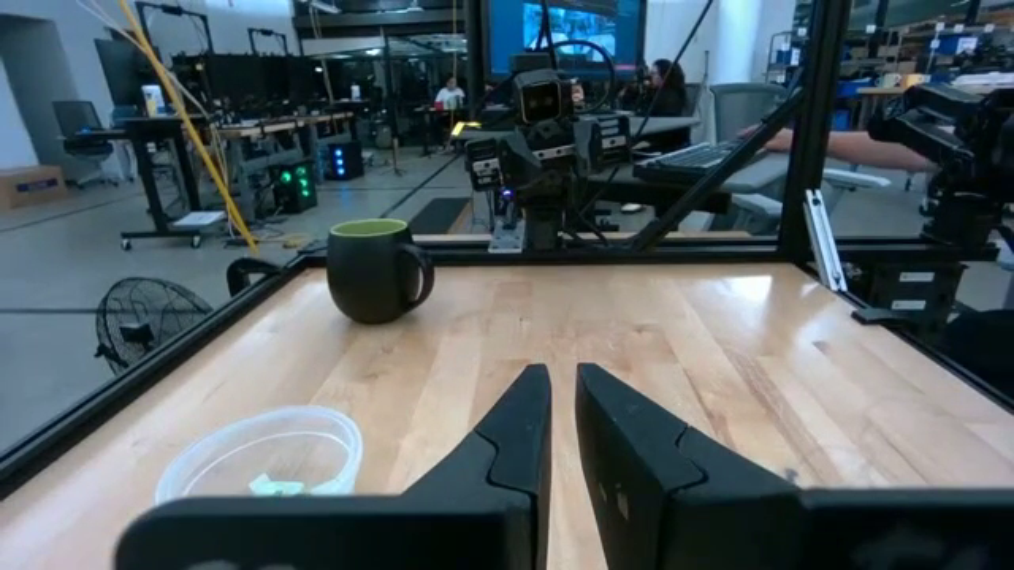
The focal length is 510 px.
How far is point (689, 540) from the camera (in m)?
0.054
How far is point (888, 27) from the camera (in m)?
4.152
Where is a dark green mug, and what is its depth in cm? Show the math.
Pixel: (377, 263)
Edge pixels: (328, 275), (431, 267)
Size in pixels = √((431 − 328)² + (275 − 267)²) = 103 px
Real size ≈ 11.3 cm
Depth = focal length × real size ÷ size in pixels = 510 × 11.3 ÷ 103 = 56.0 cm
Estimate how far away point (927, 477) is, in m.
0.334
